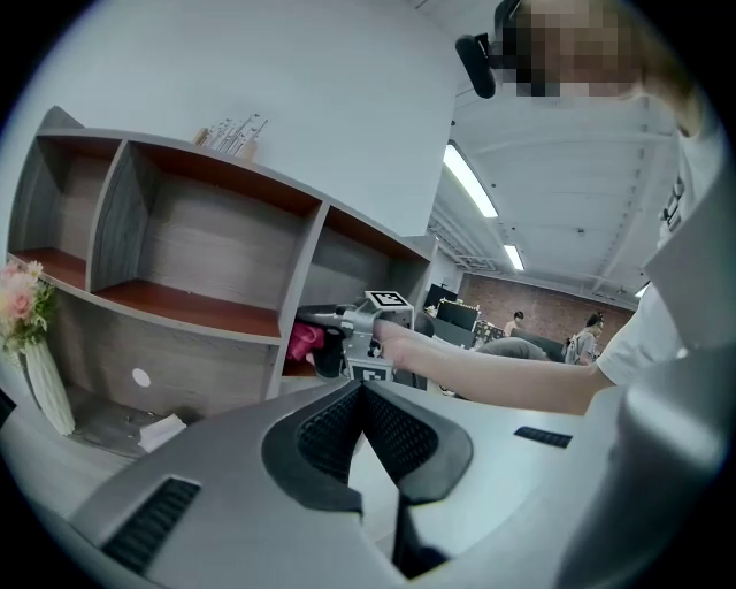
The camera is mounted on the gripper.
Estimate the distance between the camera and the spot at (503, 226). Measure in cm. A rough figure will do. 266 cm
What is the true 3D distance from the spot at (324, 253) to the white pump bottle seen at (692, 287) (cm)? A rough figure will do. Not in frame
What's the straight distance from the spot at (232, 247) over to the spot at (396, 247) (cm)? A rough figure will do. 33 cm
